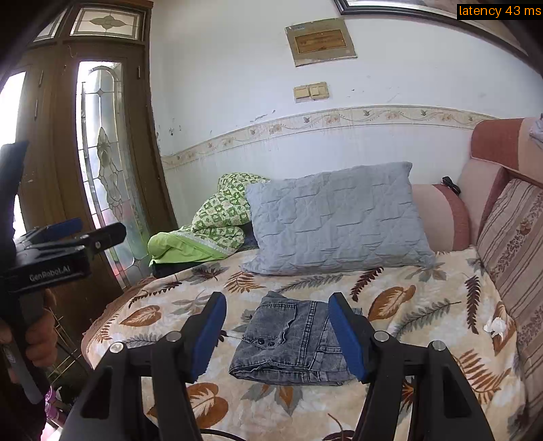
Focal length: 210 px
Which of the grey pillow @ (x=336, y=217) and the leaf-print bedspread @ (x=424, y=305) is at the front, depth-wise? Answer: leaf-print bedspread
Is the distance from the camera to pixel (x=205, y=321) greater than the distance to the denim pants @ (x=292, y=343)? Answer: no
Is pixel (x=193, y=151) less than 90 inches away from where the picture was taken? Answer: yes
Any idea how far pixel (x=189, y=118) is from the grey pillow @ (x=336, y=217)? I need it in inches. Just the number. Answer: 45.0
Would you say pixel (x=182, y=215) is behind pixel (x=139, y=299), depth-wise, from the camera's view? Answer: yes
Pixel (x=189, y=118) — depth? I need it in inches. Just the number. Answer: 44.1
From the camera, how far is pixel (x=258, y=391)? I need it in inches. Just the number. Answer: 12.4
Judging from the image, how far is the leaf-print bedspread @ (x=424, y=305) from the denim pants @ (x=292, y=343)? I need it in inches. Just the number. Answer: 14.3
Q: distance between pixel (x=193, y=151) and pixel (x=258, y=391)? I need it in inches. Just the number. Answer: 52.7
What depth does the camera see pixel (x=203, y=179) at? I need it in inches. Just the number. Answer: 49.8
